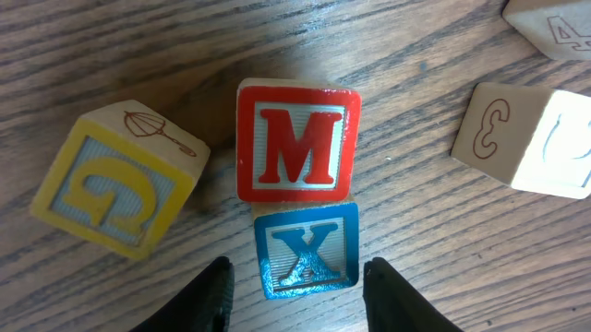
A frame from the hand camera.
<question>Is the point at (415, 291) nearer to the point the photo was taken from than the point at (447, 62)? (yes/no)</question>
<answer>yes</answer>
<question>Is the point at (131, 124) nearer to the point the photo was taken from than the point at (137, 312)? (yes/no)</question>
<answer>yes</answer>
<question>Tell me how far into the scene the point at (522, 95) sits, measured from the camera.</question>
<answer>Looks like 0.089 m.</answer>
